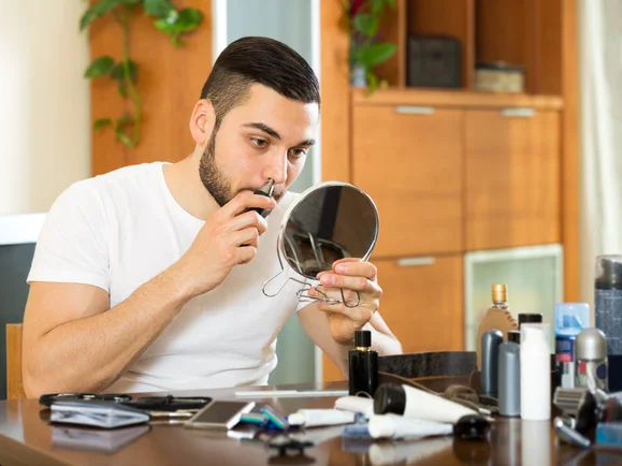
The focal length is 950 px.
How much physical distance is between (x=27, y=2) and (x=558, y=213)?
2330mm

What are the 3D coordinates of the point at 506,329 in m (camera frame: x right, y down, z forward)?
(0.31, 0.15, 1.49)

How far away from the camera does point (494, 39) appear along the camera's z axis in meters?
4.39

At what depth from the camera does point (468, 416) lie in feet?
3.96

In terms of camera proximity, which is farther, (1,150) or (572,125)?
(572,125)

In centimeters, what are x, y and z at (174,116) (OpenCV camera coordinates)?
(-46, -39, 320)

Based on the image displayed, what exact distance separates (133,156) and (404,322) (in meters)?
1.17

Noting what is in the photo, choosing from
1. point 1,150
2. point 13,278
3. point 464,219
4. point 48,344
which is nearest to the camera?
point 48,344

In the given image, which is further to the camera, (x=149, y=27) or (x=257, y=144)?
(x=149, y=27)

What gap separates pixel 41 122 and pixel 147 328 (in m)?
1.89

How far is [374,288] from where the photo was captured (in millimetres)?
1619

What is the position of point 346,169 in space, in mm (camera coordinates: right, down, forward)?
(126, -227, 3376)

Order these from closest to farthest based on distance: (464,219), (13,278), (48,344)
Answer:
(48,344) < (13,278) < (464,219)

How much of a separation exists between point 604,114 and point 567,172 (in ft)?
0.95

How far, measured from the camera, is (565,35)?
13.3 feet

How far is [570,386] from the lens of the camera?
1.38m

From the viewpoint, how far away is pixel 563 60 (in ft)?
13.4

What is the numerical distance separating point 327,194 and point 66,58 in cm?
204

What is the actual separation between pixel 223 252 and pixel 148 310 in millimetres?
164

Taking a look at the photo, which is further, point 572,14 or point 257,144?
point 572,14

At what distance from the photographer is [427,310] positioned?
12.0 feet

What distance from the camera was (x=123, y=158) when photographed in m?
3.36

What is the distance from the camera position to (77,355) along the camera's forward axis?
161 cm
